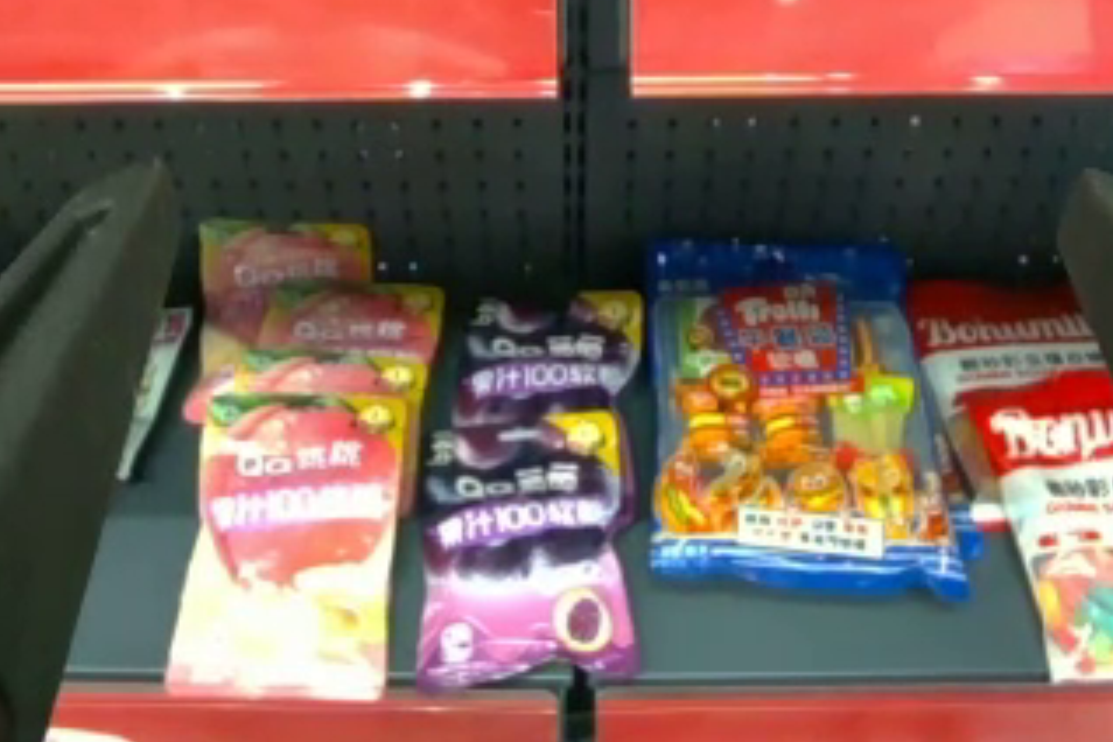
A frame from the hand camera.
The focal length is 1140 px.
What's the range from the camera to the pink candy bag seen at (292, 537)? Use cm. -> Its depth is about 59.7 cm.
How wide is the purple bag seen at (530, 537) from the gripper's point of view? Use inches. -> 4.6 in or so.
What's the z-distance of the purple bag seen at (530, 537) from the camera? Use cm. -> 60.4 cm from the camera.
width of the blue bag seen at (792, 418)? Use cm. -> 15.6 cm or so.
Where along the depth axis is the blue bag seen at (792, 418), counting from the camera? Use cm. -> Looks like 63.9 cm.
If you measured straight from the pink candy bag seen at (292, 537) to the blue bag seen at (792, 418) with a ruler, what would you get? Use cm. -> Just about 28.2 cm.
